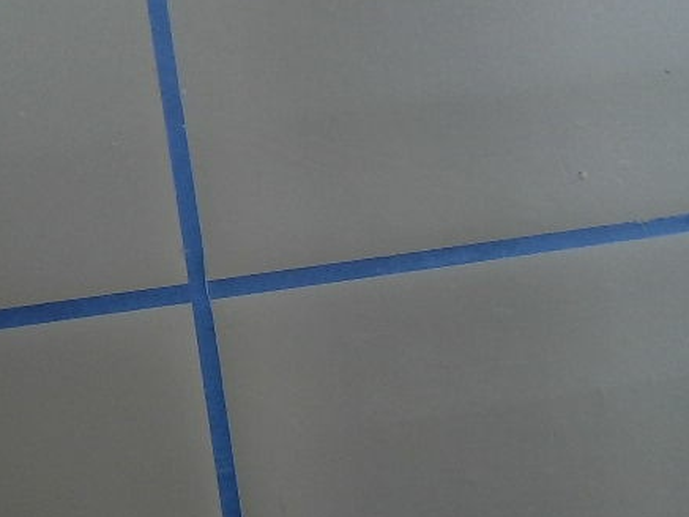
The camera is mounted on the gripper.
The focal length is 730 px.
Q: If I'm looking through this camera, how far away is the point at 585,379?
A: 388 millimetres
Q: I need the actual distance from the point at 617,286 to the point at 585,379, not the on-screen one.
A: 52 millimetres
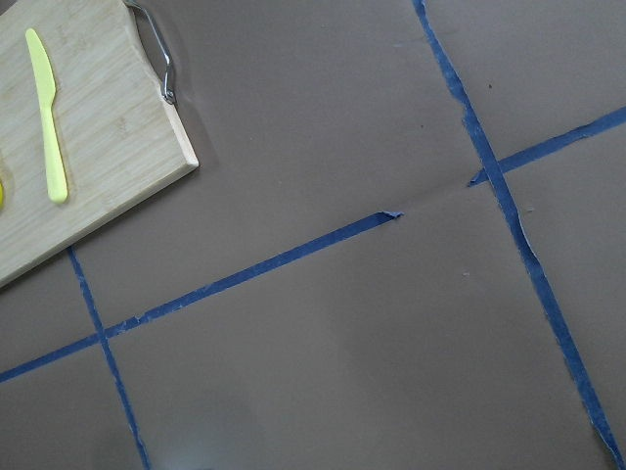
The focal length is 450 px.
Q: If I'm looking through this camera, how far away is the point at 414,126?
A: 349 millimetres
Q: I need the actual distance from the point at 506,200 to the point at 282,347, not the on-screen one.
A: 217 millimetres
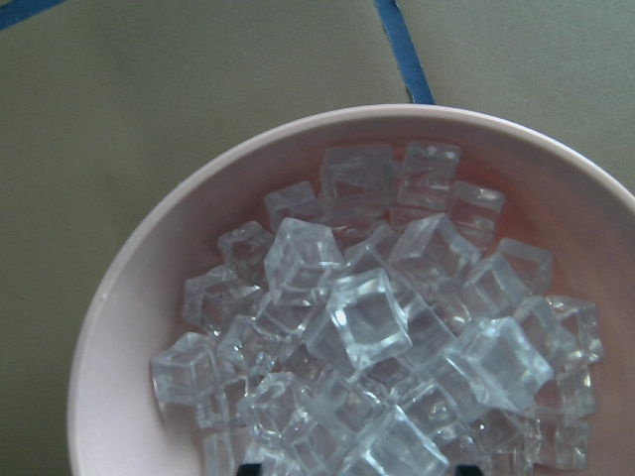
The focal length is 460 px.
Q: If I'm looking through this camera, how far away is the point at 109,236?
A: 234 millimetres
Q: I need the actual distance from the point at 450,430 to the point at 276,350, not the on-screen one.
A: 74 millimetres
